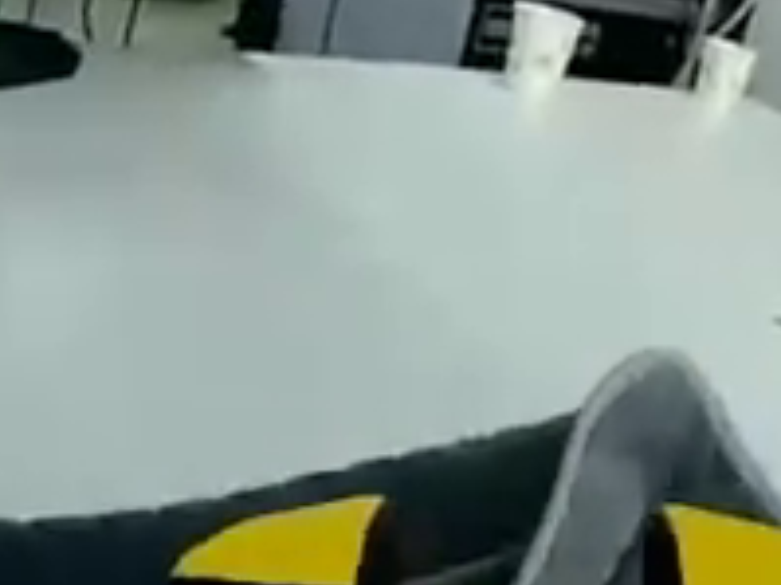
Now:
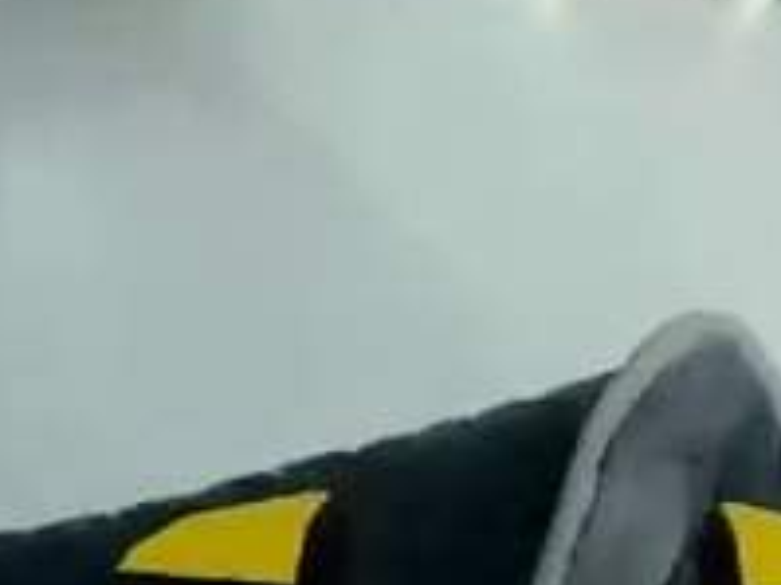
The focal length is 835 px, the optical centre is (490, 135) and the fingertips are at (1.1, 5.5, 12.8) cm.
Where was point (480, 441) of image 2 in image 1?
[493, 457]
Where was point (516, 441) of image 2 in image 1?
[518, 457]
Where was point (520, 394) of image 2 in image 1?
[522, 422]
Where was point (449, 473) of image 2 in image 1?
[469, 481]
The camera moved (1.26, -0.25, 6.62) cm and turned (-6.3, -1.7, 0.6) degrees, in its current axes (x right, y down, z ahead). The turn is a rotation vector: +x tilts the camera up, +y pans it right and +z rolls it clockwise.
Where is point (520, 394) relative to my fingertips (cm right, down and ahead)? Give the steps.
Same point in image 1: (522, 422)
Lens distortion: too large to triangulate
Depth by eye ≈ 24.6 cm
Right of the camera ≈ 0.9 cm
Down from the camera ≈ 7.9 cm
Offset = (right, down, depth) - fingertips = (0.9, 7.9, 24.6) - (1.1, 5.5, 12.8) = (-0.2, 2.4, 11.8) cm
Between the fingers? no
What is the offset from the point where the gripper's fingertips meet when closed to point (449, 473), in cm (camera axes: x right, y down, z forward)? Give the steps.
Same point in image 1: (469, 481)
Lens distortion: large, but it mostly cancels out here
With the camera's turn undone = (469, 481) rotated by (6.3, 1.7, -0.6) degrees = (497, 378)
Parallax in y = 378 - 473 = -95 px
Pixels from centre = 378 - 135 = 243 px
Depth = (focal length * move down - pixels from centre * move ahead) / parallax = (835 * (-0.25) - 243 * 6.62) / (-95) = (-208.75 - 1608.66) / (-95) = -1817.41 / (-95) = 19.1 cm
Right of the camera ≈ -1.0 cm
Down from the camera ≈ 8.2 cm
Offset = (right, down, depth) - fingertips = (-1.0, 8.2, 19.1) - (1.1, 5.5, 12.8) = (-2.1, 2.7, 6.3) cm
Between the fingers? no
